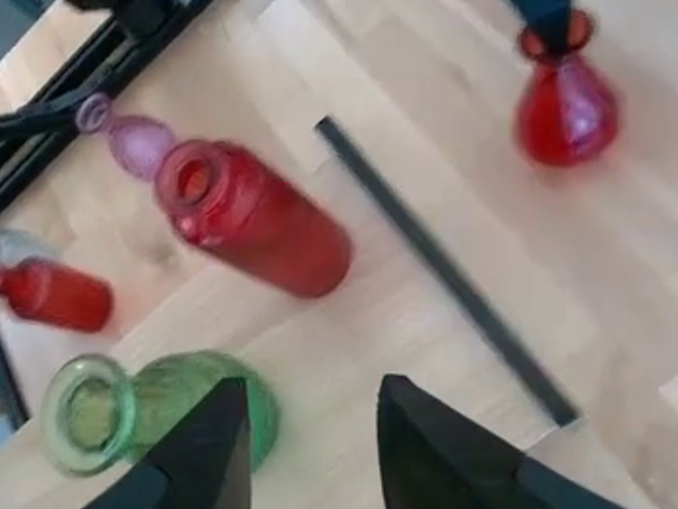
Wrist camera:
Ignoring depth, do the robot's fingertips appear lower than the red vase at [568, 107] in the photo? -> Yes.
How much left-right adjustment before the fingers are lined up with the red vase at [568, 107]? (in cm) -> Something like 19.8 cm to the right.
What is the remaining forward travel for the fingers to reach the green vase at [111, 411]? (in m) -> 0.136 m along the approach axis.
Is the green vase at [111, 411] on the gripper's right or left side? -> My answer: left.
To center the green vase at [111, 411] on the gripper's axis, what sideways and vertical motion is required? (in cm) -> Move 7.1 cm to the left and 8.2 cm down.
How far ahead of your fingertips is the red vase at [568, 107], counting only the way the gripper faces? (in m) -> Something like 0.336 m.
